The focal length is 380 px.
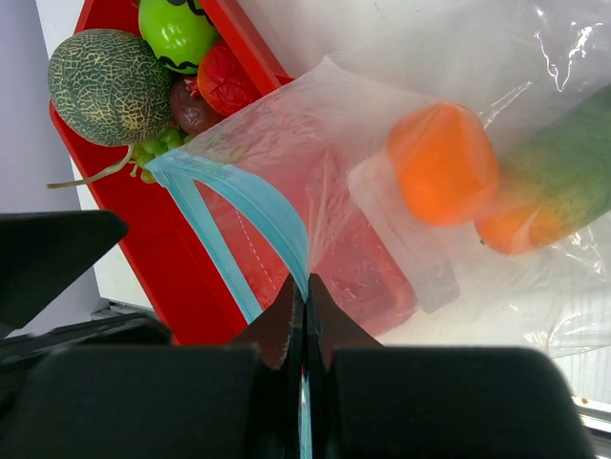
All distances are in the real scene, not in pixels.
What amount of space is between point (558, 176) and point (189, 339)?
0.39m

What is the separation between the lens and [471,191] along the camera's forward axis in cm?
24.0

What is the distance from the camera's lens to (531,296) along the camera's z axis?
283 mm

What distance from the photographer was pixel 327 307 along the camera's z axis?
106mm

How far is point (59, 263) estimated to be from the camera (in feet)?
0.53

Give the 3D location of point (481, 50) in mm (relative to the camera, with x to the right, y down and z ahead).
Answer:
(125, -133, 269)

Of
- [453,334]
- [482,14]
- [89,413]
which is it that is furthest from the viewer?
[453,334]

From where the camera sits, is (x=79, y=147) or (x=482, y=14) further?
(x=79, y=147)

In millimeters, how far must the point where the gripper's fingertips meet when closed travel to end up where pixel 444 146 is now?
151

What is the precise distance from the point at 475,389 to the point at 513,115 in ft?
0.94

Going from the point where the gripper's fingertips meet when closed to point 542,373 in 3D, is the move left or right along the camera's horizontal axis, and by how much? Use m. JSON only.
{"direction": "right", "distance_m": 0.023}

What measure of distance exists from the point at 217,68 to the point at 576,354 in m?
0.37

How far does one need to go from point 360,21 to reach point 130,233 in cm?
34.6

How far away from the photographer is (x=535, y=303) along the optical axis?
28.3 centimetres

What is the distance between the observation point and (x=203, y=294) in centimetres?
47.4

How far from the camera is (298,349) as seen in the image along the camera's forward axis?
0.08 meters

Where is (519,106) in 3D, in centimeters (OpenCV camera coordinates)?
(15.0, -9.0, 26.3)

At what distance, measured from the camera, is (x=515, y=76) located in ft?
0.86

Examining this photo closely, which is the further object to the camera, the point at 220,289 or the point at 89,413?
the point at 220,289

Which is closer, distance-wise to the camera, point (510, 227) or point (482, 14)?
point (510, 227)

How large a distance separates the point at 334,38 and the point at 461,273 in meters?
0.23

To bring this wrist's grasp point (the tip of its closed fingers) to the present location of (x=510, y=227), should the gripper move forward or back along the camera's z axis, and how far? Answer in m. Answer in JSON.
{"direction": "forward", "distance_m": 0.093}

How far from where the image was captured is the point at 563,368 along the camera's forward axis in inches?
11.20

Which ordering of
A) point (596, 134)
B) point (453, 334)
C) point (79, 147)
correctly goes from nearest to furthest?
1. point (596, 134)
2. point (453, 334)
3. point (79, 147)

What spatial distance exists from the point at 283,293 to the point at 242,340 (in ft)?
0.12

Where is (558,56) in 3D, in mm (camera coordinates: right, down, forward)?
(165, -117, 246)

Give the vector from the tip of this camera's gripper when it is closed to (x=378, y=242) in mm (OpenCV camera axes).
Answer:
(59, -12, 160)
